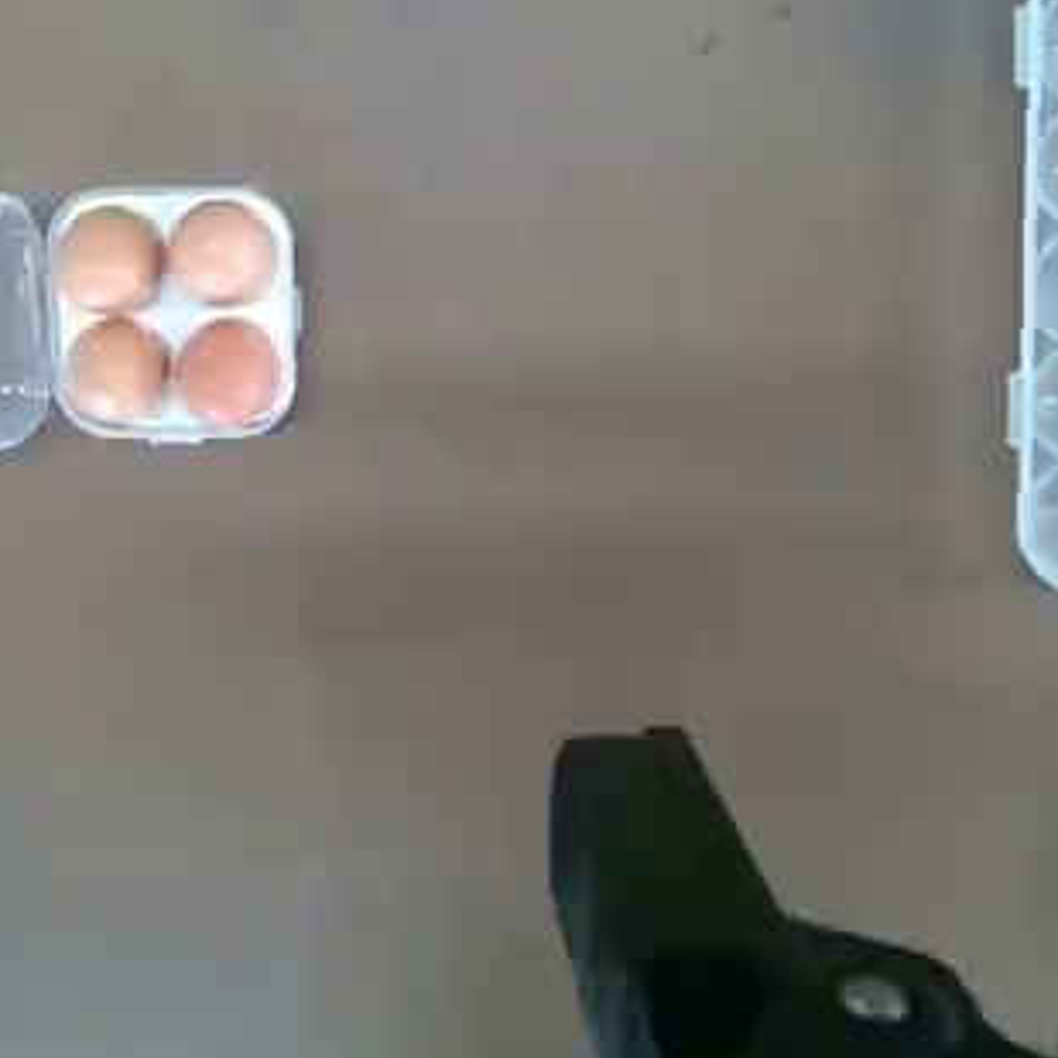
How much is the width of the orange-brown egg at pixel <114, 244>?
I'd say 3.9cm.
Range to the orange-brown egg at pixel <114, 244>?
It's 52.4cm away.
